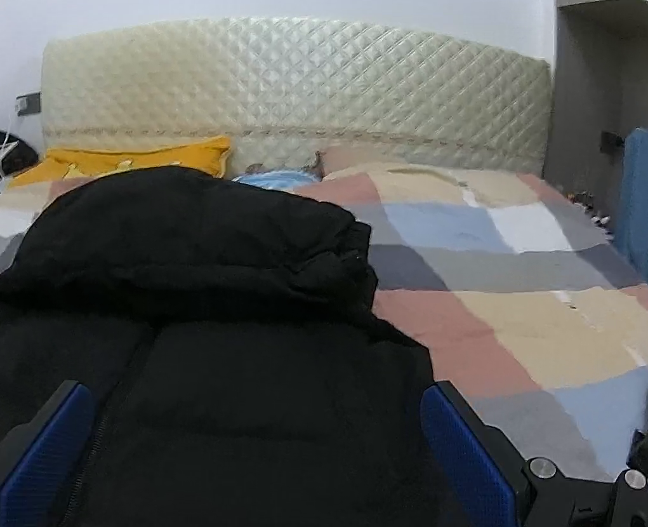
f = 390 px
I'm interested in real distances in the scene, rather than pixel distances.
direct distance point (463, 212)–point (337, 192): 297 millimetres.
line length point (34, 404) to point (398, 298): 473 millimetres.
camera proximity point (163, 149) vs point (34, 404): Point (34, 404).
estimated depth of point (463, 212): 855 millimetres.
depth reading for point (398, 298): 562 millimetres.
estimated 3D distance, point (453, 137) to point (163, 149): 878 millimetres.
